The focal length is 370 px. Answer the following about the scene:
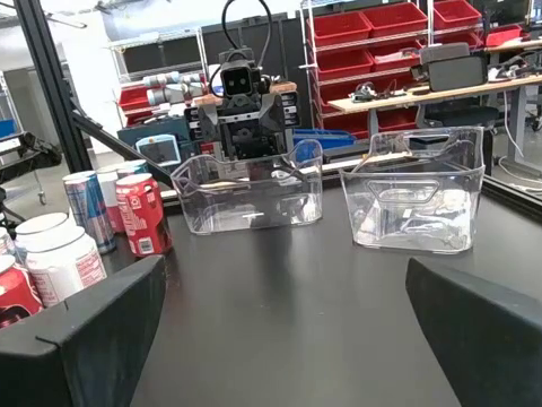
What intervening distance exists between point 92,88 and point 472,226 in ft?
14.643

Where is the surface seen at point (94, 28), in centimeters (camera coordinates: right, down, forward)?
(-195.9, -193.2, 391.7)

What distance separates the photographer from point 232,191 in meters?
0.599

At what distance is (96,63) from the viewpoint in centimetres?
398.9

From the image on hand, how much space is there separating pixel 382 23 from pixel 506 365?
3591mm

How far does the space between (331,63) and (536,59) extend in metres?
1.645

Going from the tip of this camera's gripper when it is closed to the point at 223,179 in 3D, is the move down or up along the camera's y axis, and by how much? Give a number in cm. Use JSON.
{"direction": "up", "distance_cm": 6.0}

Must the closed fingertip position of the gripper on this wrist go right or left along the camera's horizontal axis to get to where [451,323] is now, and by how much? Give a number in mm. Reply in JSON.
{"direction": "right", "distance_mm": 38}

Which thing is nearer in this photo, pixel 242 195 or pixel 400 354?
pixel 400 354

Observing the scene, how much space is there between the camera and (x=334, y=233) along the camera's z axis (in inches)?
22.15

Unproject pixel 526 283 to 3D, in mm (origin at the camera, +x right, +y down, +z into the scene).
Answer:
(260, 81, 382)

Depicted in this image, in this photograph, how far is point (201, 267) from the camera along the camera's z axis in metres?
0.518

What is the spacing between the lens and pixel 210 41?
3.364m

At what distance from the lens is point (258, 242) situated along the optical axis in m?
0.570

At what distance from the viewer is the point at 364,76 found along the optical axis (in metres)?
3.122

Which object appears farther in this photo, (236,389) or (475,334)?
(236,389)

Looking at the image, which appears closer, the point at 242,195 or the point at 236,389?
the point at 236,389

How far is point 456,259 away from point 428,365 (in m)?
0.181

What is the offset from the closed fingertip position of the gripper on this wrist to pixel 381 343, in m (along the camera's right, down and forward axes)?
(0.094, 0.106, 0.223)

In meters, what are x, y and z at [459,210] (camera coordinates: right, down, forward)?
(0.220, 0.009, 0.438)

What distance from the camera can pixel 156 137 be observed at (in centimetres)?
262.0

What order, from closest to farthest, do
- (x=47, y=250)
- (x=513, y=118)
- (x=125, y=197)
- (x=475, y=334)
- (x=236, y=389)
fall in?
(x=475, y=334) < (x=236, y=389) < (x=47, y=250) < (x=125, y=197) < (x=513, y=118)

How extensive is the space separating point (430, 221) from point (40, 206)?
359.7 cm

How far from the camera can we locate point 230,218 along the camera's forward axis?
0.618m

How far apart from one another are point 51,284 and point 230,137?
332mm

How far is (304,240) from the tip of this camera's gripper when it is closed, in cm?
45.1

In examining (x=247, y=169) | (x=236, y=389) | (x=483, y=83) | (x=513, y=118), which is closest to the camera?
(x=236, y=389)
